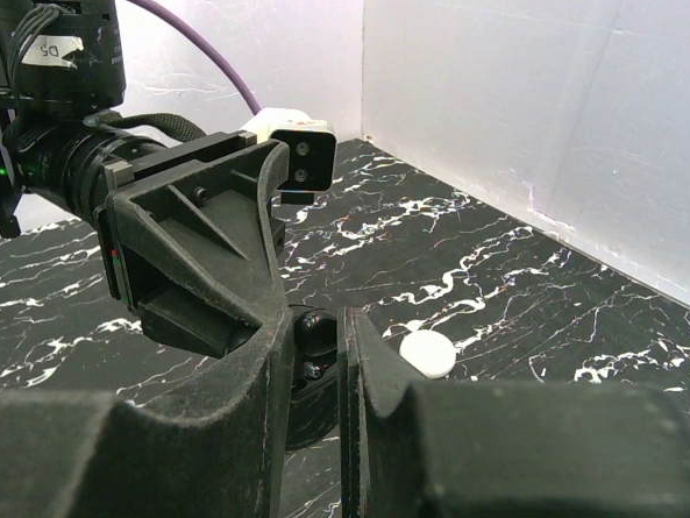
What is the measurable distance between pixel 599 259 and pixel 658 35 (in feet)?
0.810

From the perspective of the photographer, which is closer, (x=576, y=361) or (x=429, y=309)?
(x=576, y=361)

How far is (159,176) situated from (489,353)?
1.110ft

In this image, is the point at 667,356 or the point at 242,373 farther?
the point at 667,356

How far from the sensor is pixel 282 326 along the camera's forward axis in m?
0.120

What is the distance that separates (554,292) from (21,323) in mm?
557

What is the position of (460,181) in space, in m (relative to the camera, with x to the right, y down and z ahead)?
(0.177, -0.120, 0.707)

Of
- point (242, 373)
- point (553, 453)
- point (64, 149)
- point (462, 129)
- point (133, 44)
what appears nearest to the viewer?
point (553, 453)

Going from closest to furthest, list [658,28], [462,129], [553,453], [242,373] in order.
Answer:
1. [553,453]
2. [242,373]
3. [658,28]
4. [462,129]

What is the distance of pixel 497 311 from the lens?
473 millimetres

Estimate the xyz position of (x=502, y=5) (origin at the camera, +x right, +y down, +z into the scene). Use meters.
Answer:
(0.199, -0.322, 0.580)

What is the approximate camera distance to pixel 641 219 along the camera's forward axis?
0.525m

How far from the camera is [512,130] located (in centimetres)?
62.5

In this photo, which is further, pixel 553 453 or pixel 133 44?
pixel 133 44

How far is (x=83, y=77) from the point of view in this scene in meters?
0.205

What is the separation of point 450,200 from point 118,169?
0.539 metres

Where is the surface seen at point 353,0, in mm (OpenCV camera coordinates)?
(13, -424, 751)

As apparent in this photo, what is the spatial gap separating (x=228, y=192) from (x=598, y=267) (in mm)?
480

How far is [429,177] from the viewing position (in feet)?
2.380

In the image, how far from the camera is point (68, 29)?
0.624 ft

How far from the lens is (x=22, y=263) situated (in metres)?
0.534

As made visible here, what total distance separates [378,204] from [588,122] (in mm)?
278

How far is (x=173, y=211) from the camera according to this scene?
18.9cm
